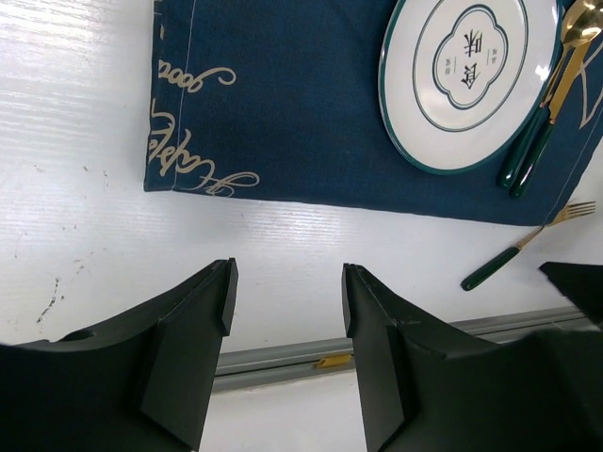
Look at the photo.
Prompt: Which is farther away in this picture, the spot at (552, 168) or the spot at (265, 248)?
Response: the spot at (552, 168)

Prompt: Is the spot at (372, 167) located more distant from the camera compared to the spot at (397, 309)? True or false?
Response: true

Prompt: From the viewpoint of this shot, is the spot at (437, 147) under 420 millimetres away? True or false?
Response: true

